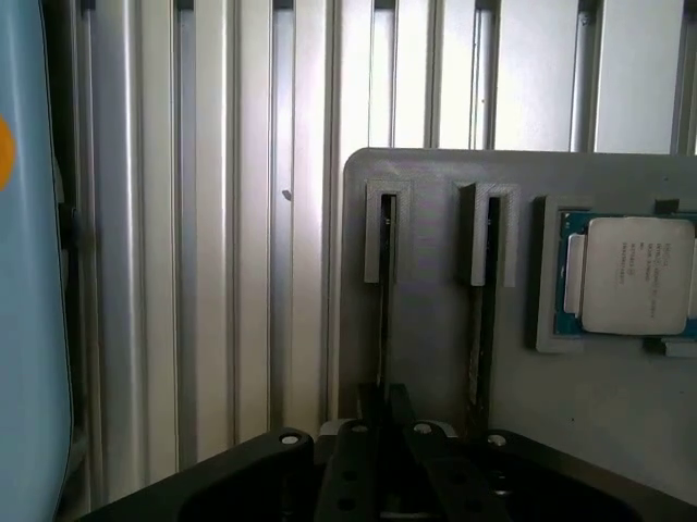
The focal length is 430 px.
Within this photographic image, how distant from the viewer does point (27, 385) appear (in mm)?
143

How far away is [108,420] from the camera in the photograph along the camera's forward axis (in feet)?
0.60

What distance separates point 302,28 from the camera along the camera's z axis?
170 mm

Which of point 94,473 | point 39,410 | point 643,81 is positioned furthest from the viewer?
point 94,473

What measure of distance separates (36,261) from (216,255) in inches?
2.42

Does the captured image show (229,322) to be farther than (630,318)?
Yes

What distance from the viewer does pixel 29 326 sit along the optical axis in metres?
0.14

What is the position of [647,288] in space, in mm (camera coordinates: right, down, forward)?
(107, 8, 151)

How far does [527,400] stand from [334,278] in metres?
0.09

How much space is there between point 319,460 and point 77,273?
140mm

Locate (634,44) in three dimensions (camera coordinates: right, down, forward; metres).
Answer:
(0.112, -0.087, 0.165)

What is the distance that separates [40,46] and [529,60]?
0.17m

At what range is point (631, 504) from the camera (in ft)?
0.25

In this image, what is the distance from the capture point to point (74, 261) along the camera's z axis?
0.585 ft

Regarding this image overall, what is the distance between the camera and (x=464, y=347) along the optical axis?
0.17 meters

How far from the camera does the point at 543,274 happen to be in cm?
15.6

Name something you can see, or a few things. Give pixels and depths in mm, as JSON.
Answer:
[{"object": "ram", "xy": [382, 294], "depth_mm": 167}, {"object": "grey holder", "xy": [436, 359], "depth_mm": 170}]
